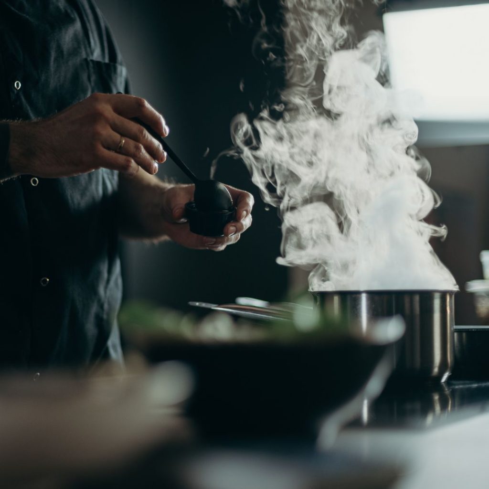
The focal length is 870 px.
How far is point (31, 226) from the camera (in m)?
1.651
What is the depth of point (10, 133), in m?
1.463
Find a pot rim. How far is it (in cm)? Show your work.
Position in the image: (387, 291)
Opposite edges: (309, 291), (459, 291)
Size in pixels = 459 - 309 = 150 px
Real size ≈ 20.0 cm
Distance from the camera = focal length · real size / size in pixels = 870 · 20.0 / 150 = 116.0 cm
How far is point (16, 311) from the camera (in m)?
1.620
